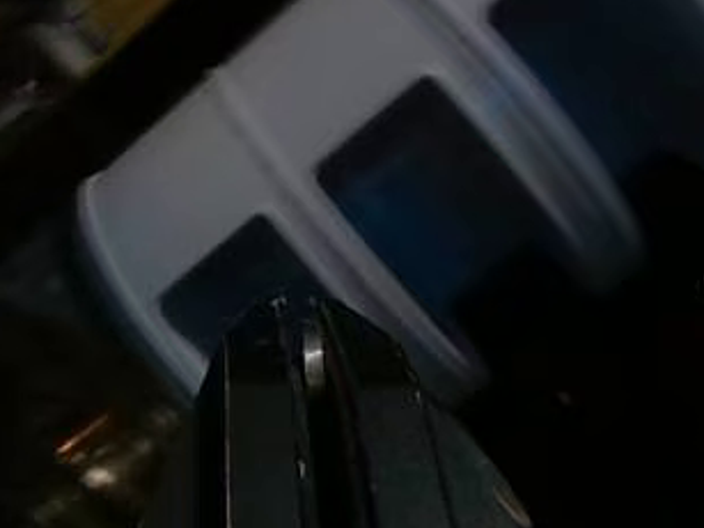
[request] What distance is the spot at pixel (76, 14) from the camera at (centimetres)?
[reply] 70.0 centimetres
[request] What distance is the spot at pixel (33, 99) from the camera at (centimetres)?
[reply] 33.5 centimetres
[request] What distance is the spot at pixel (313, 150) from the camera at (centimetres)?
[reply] 44.3 centimetres
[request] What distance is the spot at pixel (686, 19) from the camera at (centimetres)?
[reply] 45.2 centimetres
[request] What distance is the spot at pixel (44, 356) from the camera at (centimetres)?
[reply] 24.7 centimetres
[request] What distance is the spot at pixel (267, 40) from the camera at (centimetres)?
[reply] 49.7 centimetres
